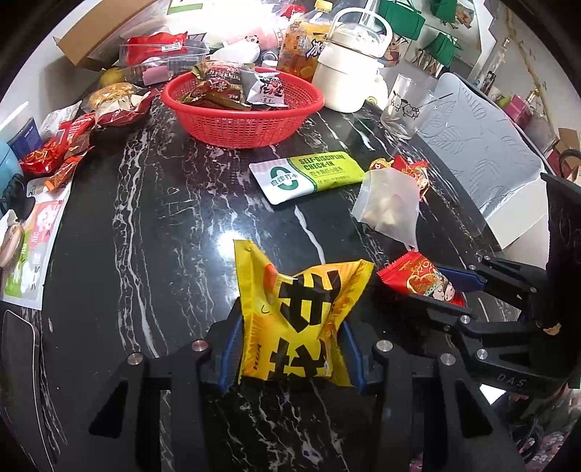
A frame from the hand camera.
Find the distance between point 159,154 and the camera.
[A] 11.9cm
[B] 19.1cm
B
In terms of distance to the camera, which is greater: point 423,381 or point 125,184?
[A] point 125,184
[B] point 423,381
A
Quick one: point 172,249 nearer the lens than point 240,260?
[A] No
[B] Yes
A
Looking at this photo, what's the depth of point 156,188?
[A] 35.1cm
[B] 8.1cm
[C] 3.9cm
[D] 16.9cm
D
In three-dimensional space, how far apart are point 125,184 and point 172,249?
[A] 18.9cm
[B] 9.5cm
B
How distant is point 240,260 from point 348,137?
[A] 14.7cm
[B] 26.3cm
B
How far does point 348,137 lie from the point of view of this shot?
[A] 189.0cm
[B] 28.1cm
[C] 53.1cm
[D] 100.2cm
B
